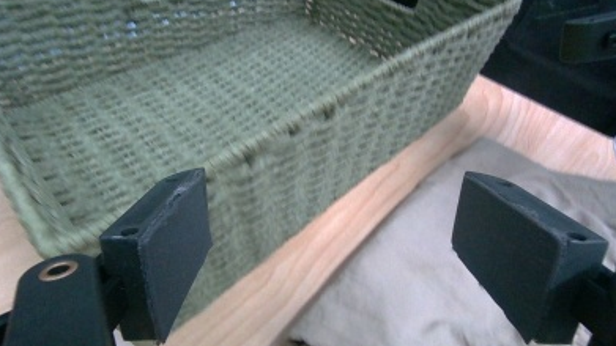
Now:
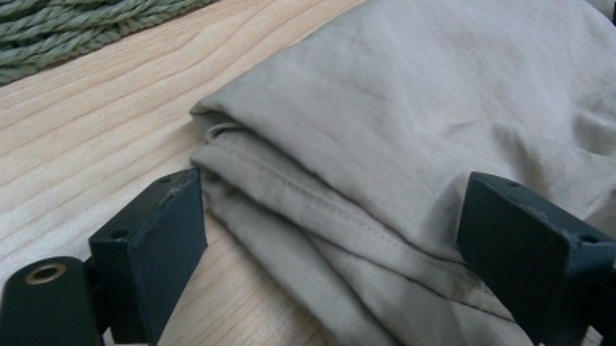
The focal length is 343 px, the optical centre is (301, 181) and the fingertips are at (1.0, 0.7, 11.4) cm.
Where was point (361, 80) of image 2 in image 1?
[370, 311]
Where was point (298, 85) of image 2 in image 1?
[340, 316]
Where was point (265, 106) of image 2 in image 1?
[325, 336]
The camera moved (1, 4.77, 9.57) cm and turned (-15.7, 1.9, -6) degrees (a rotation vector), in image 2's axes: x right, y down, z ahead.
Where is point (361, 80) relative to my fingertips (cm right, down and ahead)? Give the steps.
In image 1: (370, 311)
Lens distortion: small
With the camera's turn undone = (370, 311) rotated by (15.7, -1.9, 6) degrees = (346, 216)
Disparity in y = 216 - 80 = 136 px
Pixels from centre = 216 - 181 = 35 px
Depth = (focal length * move down - pixels from centre * move ahead) / disparity = (343 * 4.77 - 35 * 9.57) / 136 = (1636.11 - 334.95) / 136 = 1301.16 / 136 = 9.6 cm
Right of the camera = (x - centre x) * depth / focal length = (361 - 301) * 9.6 / 343 = 1.7 cm
Down from the camera = (y - centre y) * depth / focal length = (80 - 181) * 9.6 / 343 = -2.8 cm
Offset = (right, down, depth) - fingertips = (1.7, -2.8, 9.6) - (1.0, 0.7, 11.4) = (0.7, -3.5, -1.8) cm
Would the fingertips close on that exact spot? no
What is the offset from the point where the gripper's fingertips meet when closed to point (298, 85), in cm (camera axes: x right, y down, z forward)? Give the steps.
In image 1: (340, 316)
Lens distortion: small
With the camera's turn undone = (340, 316) rotated by (15.7, -1.9, 6) degrees = (318, 218)
Disparity in y = 218 - 85 = 133 px
Pixels from centre = 218 - 181 = 37 px
Depth = (focal length * move down - pixels from centre * move ahead) / disparity = (343 * 4.77 - 37 * 9.57) / 133 = (1636.11 - 354.09) / 133 = 1282.02 / 133 = 9.6 cm
Right of the camera = (x - centre x) * depth / focal length = (298 - 301) * 9.6 / 343 = -0.1 cm
Down from the camera = (y - centre y) * depth / focal length = (85 - 181) * 9.6 / 343 = -2.7 cm
Offset = (right, down, depth) - fingertips = (-0.1, -2.7, 9.6) - (1.0, 0.7, 11.4) = (-1.1, -3.4, -1.8) cm
Would the fingertips close on that exact spot? no
